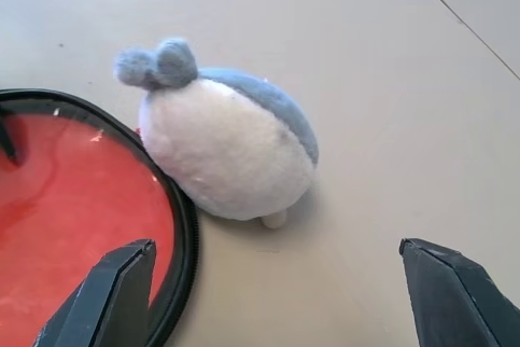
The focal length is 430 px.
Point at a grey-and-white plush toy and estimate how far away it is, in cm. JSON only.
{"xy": [223, 132], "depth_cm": 18.5}
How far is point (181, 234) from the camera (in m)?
0.223
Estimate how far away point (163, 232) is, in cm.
22.5
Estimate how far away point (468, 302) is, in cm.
8.8
